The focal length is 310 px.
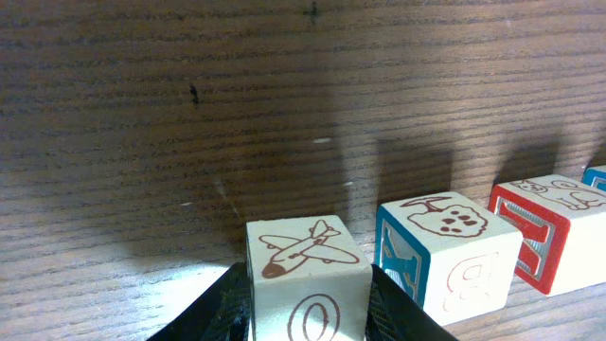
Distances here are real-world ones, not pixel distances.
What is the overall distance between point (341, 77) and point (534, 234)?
0.085 metres

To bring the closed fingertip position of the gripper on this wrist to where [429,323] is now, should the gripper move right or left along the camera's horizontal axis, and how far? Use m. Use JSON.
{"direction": "right", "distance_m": 0.025}

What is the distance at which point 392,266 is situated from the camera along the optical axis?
102mm

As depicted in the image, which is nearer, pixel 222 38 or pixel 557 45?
pixel 222 38

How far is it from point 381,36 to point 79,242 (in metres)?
0.105

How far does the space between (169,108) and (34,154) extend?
0.114 ft

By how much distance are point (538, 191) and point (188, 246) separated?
123 millimetres

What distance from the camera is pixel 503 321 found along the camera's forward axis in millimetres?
152

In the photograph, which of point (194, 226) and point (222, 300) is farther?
point (194, 226)

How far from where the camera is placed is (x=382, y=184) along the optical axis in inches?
4.16

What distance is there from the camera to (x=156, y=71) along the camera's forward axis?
0.253ft

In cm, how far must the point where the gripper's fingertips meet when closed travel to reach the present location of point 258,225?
2.1

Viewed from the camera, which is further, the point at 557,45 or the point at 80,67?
the point at 557,45

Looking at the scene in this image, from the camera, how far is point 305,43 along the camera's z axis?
0.276 feet

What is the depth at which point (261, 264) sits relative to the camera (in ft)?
0.254

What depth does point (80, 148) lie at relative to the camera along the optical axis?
79mm

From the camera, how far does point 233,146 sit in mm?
88

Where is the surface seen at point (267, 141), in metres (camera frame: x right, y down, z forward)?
(-0.011, -0.009, 0.091)

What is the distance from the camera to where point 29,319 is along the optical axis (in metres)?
0.090

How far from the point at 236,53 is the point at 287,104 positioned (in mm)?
19

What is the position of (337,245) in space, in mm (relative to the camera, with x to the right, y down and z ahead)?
(9, 21, 86)

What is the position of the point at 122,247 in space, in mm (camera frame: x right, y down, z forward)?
(-54, 23, 90)

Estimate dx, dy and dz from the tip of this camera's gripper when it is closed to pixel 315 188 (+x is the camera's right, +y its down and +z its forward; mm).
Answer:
(4, -28, 5)

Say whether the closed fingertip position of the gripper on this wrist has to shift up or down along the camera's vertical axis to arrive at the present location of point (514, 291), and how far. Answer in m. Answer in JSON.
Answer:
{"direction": "down", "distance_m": 0.024}
